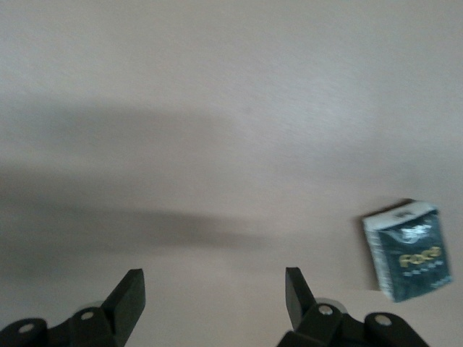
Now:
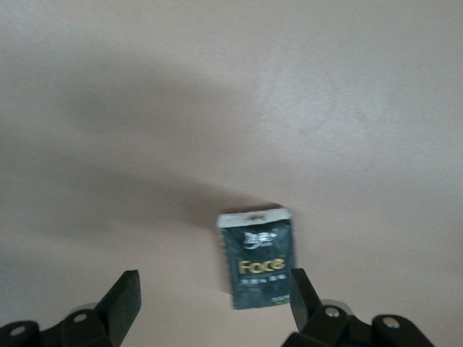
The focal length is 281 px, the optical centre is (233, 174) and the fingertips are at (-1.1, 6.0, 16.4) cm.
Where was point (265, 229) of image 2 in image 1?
[418, 223]
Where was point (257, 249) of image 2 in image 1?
[415, 241]
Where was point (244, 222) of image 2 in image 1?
[396, 220]
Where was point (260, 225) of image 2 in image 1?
[413, 219]
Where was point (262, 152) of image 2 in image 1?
[391, 156]
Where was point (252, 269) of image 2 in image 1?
[413, 260]
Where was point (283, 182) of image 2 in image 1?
[413, 178]
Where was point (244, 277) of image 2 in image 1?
[405, 270]
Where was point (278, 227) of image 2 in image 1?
[429, 218]
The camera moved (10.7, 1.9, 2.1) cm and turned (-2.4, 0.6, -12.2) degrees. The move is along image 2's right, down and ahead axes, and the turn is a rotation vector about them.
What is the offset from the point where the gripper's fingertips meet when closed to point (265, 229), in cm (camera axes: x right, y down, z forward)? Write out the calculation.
Same point in image 1: (418, 223)
Lens distortion: small
Corrected for the turn = (418, 223) rotated by (2.4, -0.6, 12.2) degrees = (399, 248)
Disparity in x = 399 − 265 = 134 px
Pixels from centre = 399 − 233 = 166 px
Depth = (focal length × move right − pixels from centre × move ahead) ÷ disparity = (281 × 10.7 − 166 × 2.1) ÷ 134 = (3006.7 − 348.6) ÷ 134 = 2658.1 ÷ 134 = 19.8 cm
Right of the camera = (x − centre x) × depth ÷ focal length = (265 − 233) × 19.8 ÷ 281 = 2.3 cm
Down from the camera = (y − centre y) × depth ÷ focal length = (229 − 174) × 19.8 ÷ 281 = 3.9 cm
Offset = (right, down, depth) − fingertips = (2.3, 3.9, 19.8) − (-1.1, 6.0, 16.4) = (3.4, -2.1, 3.4) cm
Between the fingers? no
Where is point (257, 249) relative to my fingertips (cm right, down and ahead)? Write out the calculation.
Same point in image 1: (415, 241)
Lens distortion: small
Corrected for the turn = (415, 241) rotated by (2.4, -0.6, 12.2) degrees = (392, 264)
Disparity in x = 392 − 257 = 135 px
Pixels from centre = 392 − 233 = 159 px
Depth = (focal length × move right − pixels from centre × move ahead) ÷ disparity = (281 × 10.7 − 159 × 2.1) ÷ 135 = (3006.7 − 333.9) ÷ 135 = 2672.8 ÷ 135 = 19.8 cm
Right of the camera = (x − centre x) × depth ÷ focal length = (257 − 233) × 19.8 ÷ 281 = 1.7 cm
Down from the camera = (y − centre y) × depth ÷ focal length = (249 − 174) × 19.8 ÷ 281 = 5.3 cm
Offset = (right, down, depth) − fingertips = (1.7, 5.3, 19.8) − (-1.1, 6.0, 16.4) = (2.8, -0.7, 3.4) cm
Between the fingers? no
